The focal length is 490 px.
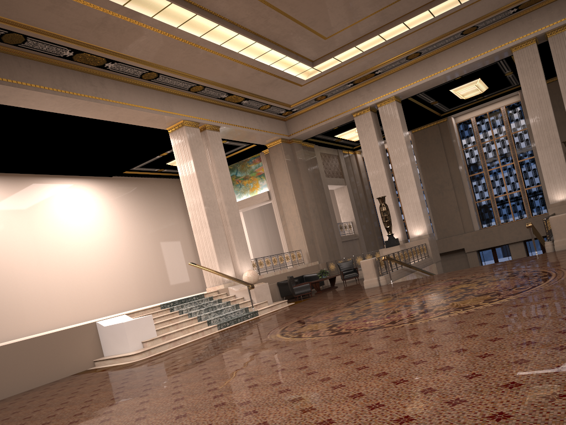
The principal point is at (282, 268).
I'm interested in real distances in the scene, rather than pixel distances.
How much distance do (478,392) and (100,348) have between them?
373 inches

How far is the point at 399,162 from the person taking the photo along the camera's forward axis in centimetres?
1829

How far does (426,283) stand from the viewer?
37.1 feet

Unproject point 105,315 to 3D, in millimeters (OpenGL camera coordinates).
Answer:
(-6575, -1751, -18074)

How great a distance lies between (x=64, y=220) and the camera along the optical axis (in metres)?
17.5

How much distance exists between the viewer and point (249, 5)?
38.3 feet

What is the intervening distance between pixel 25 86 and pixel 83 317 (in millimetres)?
8777

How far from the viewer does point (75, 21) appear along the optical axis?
1042 cm

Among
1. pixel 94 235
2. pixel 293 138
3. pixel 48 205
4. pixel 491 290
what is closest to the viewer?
pixel 491 290

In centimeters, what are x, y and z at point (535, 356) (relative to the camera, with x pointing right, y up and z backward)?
(193, -67, -372)

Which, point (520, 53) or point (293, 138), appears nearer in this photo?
point (520, 53)

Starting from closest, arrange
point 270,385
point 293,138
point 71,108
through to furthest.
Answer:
point 270,385 < point 71,108 < point 293,138

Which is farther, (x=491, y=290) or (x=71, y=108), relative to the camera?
(x=71, y=108)

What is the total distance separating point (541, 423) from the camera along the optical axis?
2536 millimetres

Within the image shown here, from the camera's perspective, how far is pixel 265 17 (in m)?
12.4

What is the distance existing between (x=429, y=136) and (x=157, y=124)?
1453cm

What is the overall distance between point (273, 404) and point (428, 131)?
891 inches

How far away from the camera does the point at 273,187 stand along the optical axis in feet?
70.0

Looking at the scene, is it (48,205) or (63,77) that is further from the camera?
(48,205)

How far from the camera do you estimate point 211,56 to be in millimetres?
13536

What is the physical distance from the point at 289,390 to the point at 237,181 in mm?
18714

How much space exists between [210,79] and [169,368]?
10389mm

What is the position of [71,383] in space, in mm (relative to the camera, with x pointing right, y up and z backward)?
(-3881, -2104, -8938)
